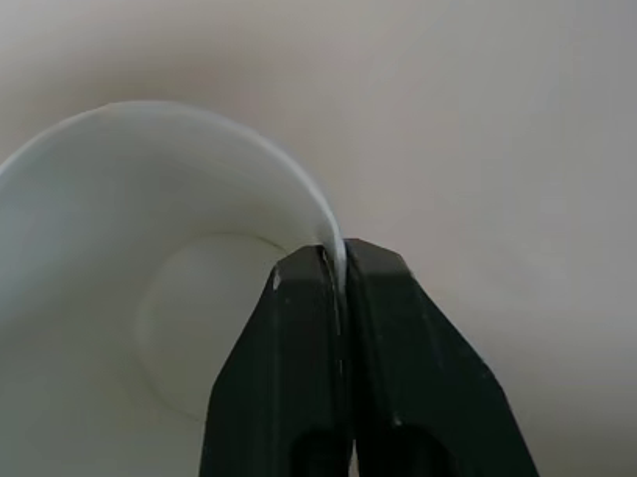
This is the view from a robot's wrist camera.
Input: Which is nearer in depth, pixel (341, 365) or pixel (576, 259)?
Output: pixel (341, 365)
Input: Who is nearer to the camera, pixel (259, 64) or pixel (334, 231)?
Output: pixel (334, 231)
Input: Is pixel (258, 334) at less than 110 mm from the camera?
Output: yep
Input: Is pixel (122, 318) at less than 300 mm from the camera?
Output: yep
